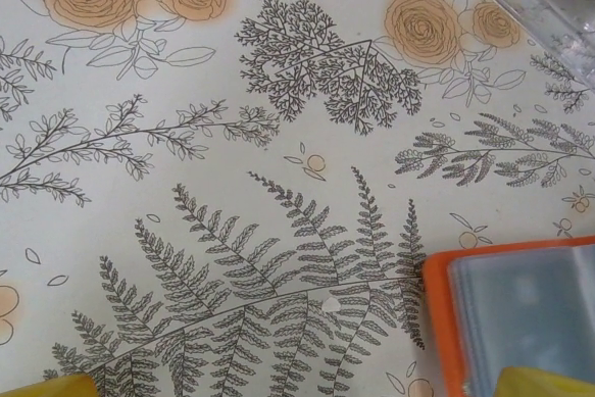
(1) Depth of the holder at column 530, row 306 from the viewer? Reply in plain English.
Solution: I'd estimate 154 mm.
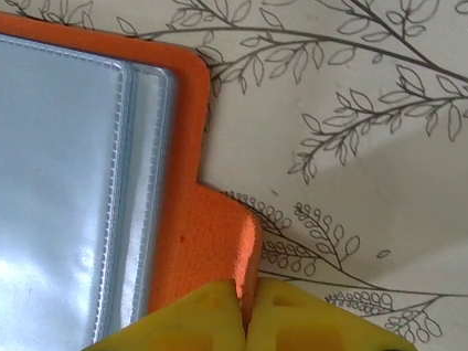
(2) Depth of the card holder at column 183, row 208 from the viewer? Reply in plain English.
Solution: I'd estimate 103 mm.
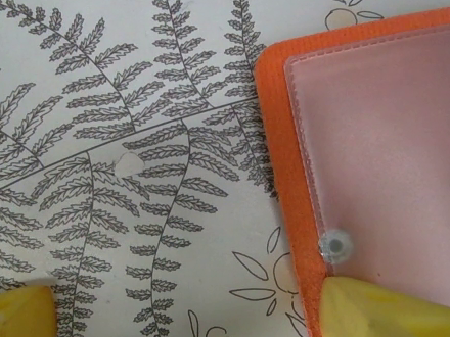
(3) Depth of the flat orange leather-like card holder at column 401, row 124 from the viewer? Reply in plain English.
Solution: I'd estimate 99 mm.
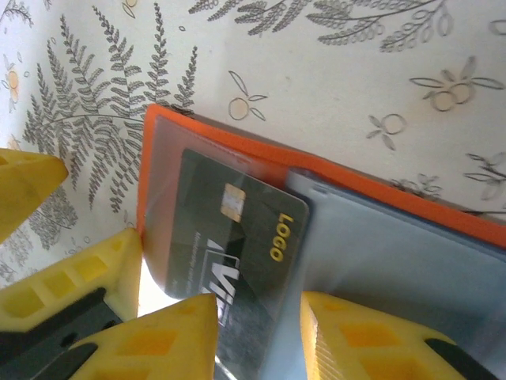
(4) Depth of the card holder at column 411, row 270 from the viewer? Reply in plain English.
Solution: I'd estimate 81 mm.
